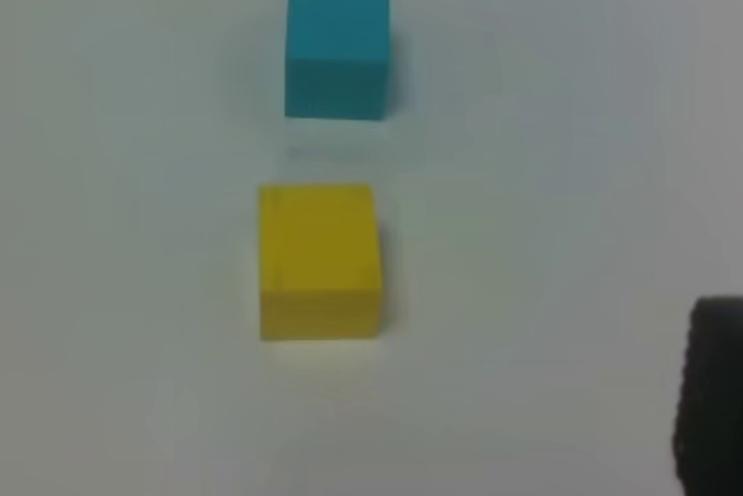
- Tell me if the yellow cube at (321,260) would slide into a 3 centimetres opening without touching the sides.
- no
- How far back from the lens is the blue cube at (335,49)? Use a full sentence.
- From where the picture was taken, the blue cube at (335,49) is about 40.8 centimetres away.
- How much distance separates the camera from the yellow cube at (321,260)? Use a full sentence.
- The estimated depth of the yellow cube at (321,260) from the camera is 35.8 centimetres.
